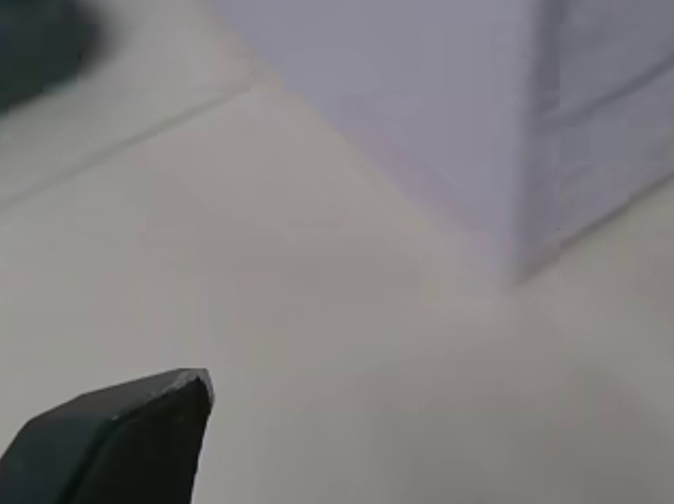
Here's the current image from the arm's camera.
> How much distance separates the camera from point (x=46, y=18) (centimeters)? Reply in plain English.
Maybe 33.5 centimeters.
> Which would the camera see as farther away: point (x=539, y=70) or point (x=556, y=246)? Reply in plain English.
Point (x=556, y=246), I'd say.
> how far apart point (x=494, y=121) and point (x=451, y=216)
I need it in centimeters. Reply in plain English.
It comes to 5.2 centimeters.
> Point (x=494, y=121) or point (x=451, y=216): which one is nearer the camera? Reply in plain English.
Should be point (x=494, y=121).
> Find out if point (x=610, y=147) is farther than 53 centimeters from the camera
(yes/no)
no
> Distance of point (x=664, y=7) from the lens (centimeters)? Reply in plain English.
21.6 centimeters from the camera.
